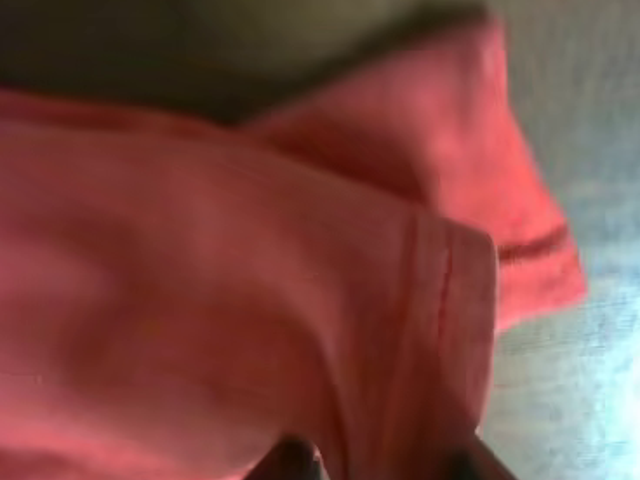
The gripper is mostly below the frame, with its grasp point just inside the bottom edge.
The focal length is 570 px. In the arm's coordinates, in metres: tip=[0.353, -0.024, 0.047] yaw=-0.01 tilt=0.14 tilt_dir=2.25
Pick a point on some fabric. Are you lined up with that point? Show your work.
Fabric: at (145, 289)
Where the gripper would land: (386, 392)
Offset right in the picture ≈ -0.059 m
Offset up in the picture ≈ 0.011 m
Picture right, in the arm's axes = (cos(yaw), sin(yaw)) = (cos(-0.01), sin(-0.01)) = (1.000, -0.010)
Picture up, in the arm's axes = (-sin(yaw), cos(yaw)) = (0.010, 1.000)
Move = offset right · picture right + offset up · picture up = -0.059 · (1.000, -0.010) + 0.011 · (0.010, 1.000) = (-0.059, 0.012) m
New position = tip + move = (0.353, -0.024) + (-0.059, 0.012) = (0.294, -0.012) m
Distance to move = √((-0.059)² + 0.012²) = 0.060 m
Lined up (within 0.02 m)? 0.060 ≥ 0.02, so no
